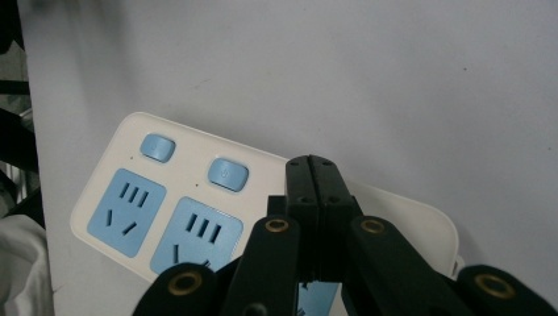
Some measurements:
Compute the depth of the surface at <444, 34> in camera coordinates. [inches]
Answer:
about 6 inches
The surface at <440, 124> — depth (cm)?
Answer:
about 14 centimeters
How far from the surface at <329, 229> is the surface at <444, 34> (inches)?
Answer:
about 5 inches
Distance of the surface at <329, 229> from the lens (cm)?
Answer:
about 7 centimeters
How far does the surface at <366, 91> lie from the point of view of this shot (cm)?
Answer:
about 15 centimeters
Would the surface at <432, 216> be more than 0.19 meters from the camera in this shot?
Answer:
no
